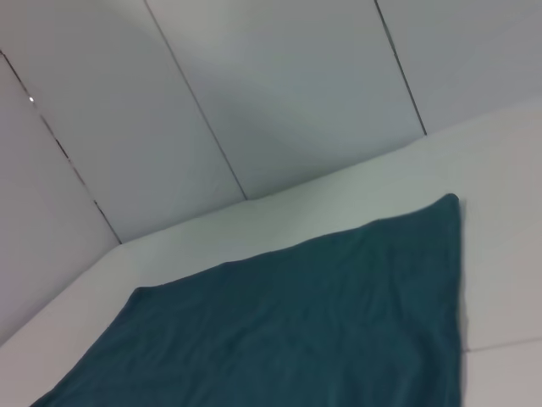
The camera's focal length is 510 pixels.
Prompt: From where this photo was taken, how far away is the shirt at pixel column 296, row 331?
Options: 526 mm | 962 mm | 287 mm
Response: 526 mm

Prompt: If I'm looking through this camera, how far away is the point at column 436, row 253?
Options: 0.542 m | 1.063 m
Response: 0.542 m

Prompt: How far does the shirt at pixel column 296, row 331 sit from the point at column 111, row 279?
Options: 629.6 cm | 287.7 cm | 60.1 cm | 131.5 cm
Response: 60.1 cm

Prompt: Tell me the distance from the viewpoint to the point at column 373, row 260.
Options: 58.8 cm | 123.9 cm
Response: 58.8 cm

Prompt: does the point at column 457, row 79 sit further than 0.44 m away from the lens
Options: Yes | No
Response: Yes

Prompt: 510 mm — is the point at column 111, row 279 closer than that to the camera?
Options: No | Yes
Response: No

